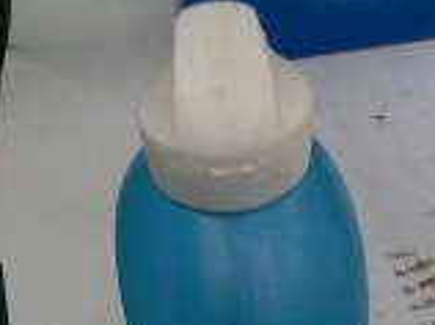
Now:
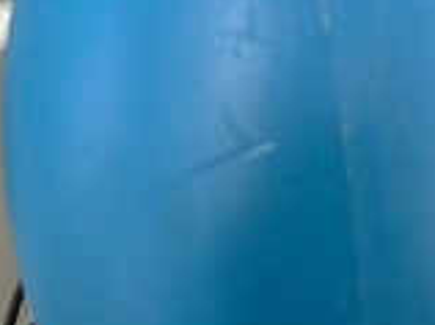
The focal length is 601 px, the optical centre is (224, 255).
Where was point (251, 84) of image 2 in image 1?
out of view
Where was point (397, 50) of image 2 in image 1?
out of view
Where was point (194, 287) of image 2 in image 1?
out of view
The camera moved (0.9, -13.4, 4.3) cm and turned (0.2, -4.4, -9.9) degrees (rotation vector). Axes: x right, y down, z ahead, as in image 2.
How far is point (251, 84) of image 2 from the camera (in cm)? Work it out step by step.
In image 1: out of view, so can't triangulate
Depth by eye ≈ 5.2 cm
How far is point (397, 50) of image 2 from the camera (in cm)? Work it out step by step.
In image 1: out of view, so can't triangulate
Depth by eye ≈ 5.2 cm
